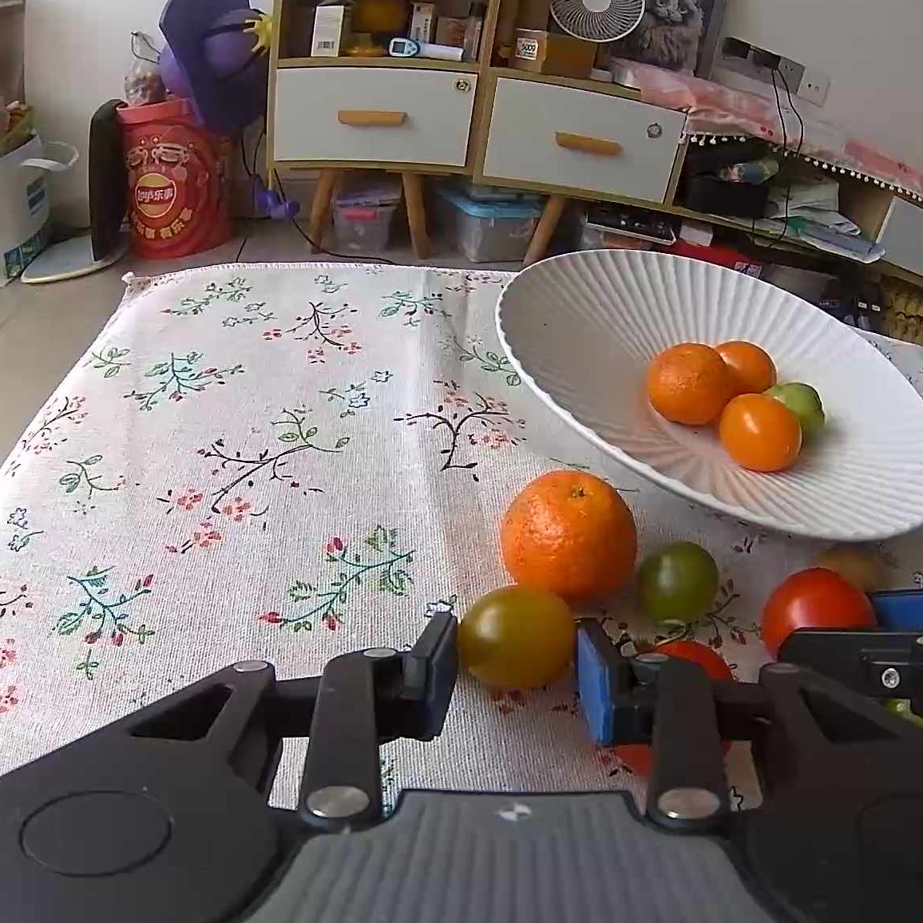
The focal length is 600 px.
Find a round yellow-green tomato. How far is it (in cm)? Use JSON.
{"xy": [517, 636], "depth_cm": 15.0}
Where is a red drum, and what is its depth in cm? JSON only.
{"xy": [160, 188], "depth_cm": 90.1}
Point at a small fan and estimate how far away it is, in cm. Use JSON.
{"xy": [597, 2], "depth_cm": 82.9}
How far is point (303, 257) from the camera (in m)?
1.034
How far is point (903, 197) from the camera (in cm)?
100.0
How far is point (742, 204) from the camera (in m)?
1.020
